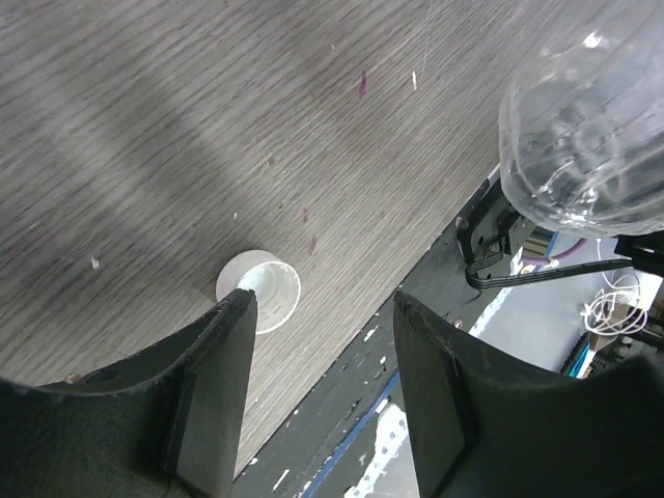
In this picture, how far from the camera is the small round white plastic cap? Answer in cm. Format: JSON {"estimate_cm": 16.1}
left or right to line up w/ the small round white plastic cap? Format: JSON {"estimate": "left"}
